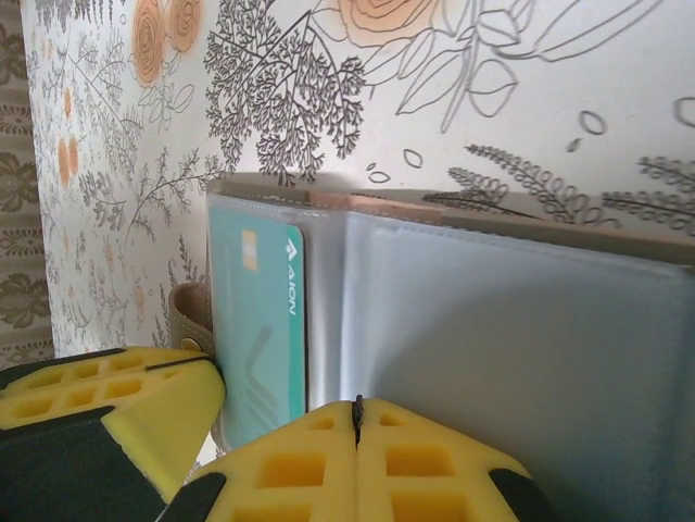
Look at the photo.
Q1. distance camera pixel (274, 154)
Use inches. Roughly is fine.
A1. I'd say 5 in.

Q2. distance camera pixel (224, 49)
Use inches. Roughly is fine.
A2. I'd say 6 in.

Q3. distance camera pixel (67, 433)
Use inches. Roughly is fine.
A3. I'd say 4 in.

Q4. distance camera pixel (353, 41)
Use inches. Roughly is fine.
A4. I'd say 4 in.

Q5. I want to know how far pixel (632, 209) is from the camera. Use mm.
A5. Approximately 61 mm.

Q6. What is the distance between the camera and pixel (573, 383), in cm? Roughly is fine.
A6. The depth is 6 cm.

